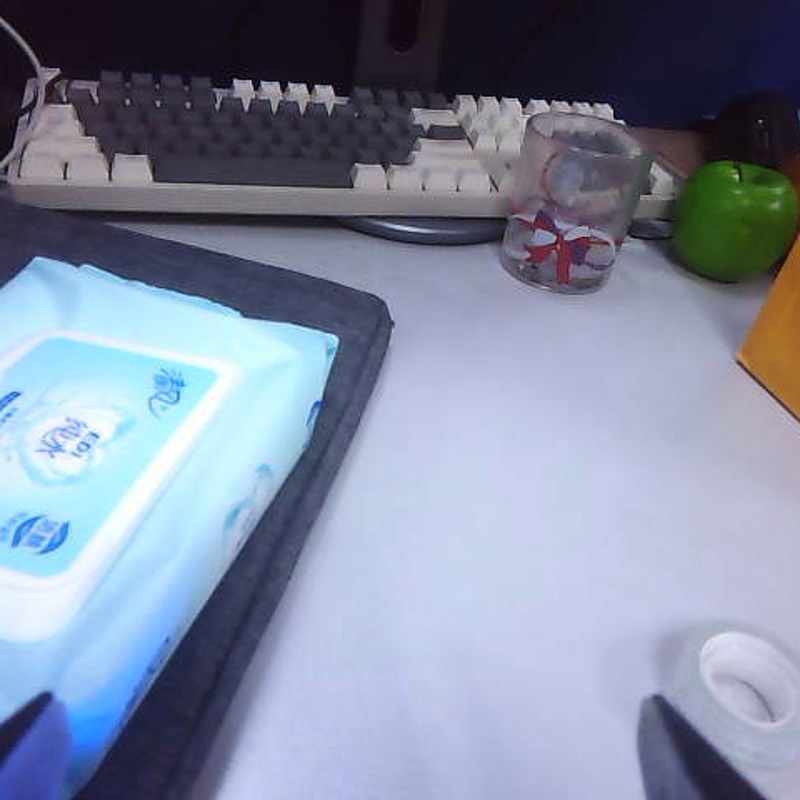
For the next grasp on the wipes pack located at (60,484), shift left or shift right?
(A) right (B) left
B
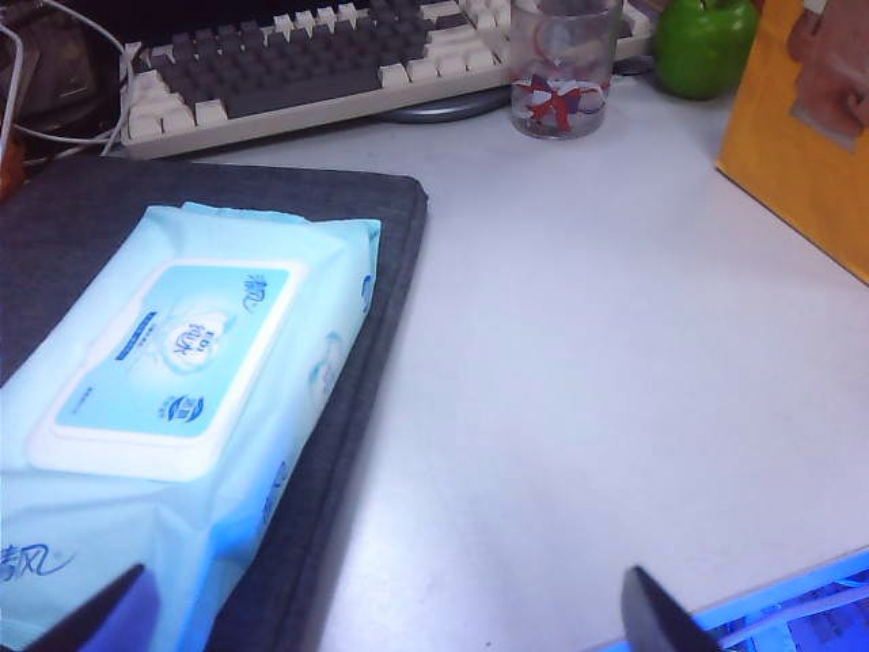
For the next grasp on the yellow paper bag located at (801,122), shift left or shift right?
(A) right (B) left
A
